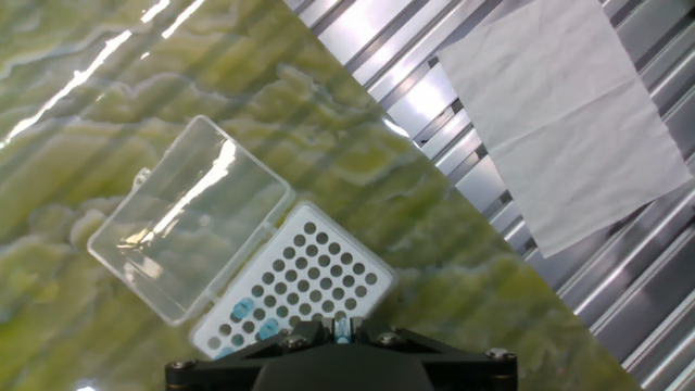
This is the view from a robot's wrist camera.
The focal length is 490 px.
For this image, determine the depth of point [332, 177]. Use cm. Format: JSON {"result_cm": 37.9}
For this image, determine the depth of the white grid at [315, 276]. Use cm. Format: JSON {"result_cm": 32.0}
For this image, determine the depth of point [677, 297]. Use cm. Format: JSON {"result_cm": 39.0}
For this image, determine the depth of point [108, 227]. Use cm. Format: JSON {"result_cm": 36.9}
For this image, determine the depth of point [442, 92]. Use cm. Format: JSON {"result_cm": 38.7}
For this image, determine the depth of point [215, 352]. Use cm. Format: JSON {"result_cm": 31.3}
